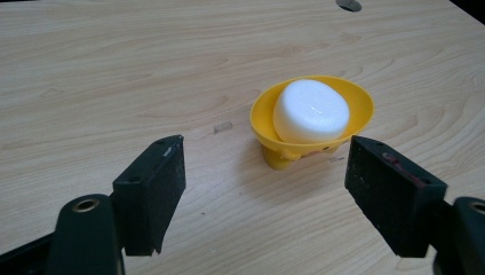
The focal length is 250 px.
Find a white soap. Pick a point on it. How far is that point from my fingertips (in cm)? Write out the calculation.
Where the fingertips would meet: pixel (265, 151), depth: about 11.2 cm
White soap: pixel (312, 114), depth: about 20.8 cm
Forward = object depth - fingertip depth = 20.8 - 11.2 = 9.6 cm
Right of the fingertips: about 4.9 cm
Down from the fingertips: about -2.6 cm
Distance = sqrt(forward^2 + right^2 + down^2) = sqrt(9.6^2 + 4.9^2 + (-2.6)^2) = 11.1 cm
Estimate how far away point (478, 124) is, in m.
0.323
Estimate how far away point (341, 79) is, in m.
0.249
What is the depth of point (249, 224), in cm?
21.5
